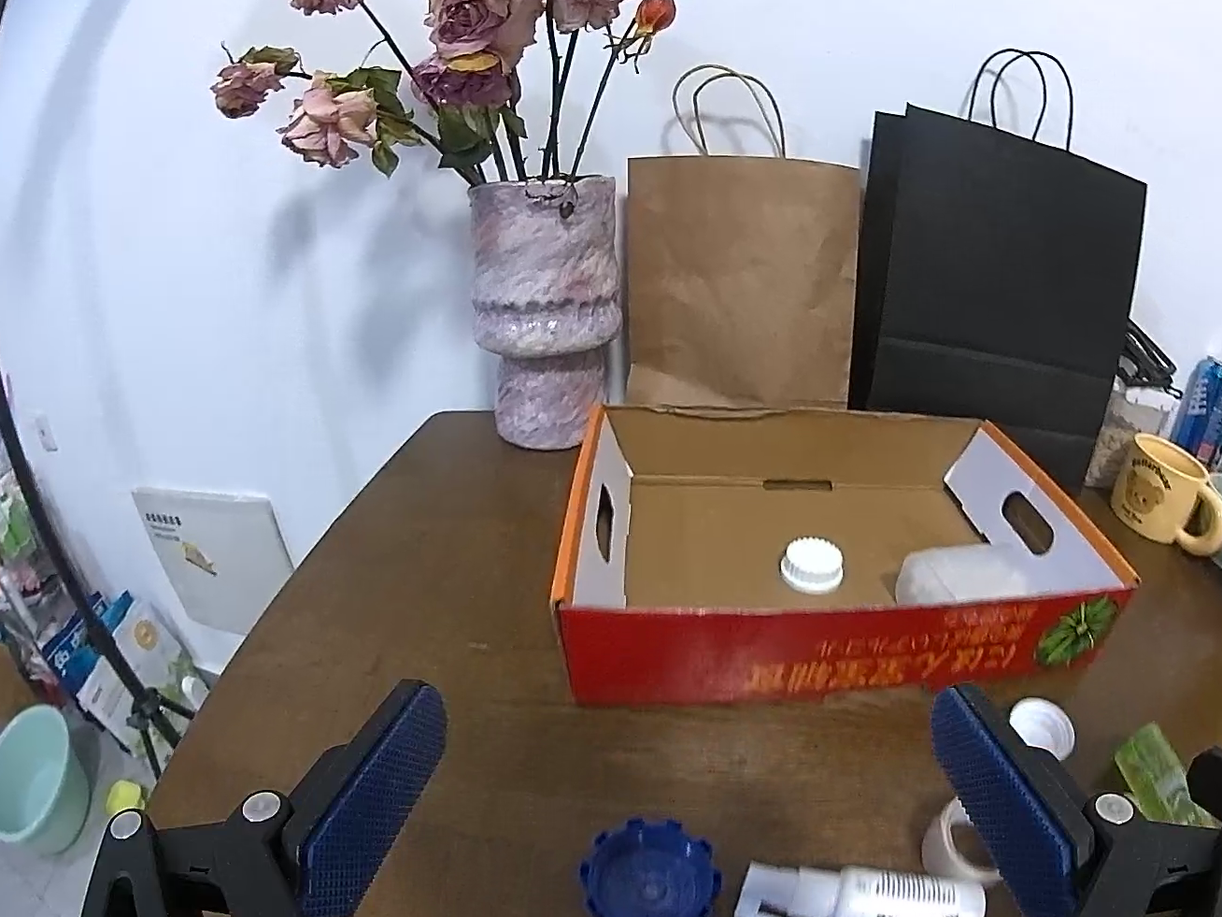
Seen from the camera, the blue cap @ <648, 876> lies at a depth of 19.3 cm.
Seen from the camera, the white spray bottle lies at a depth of 16.7 cm.
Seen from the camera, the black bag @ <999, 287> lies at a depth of 39.9 cm.
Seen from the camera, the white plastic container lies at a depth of 31.1 cm.
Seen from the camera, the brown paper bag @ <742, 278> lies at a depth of 45.7 cm.
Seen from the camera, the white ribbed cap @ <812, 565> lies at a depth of 35.5 cm.
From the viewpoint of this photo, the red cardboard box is 26.3 cm away.
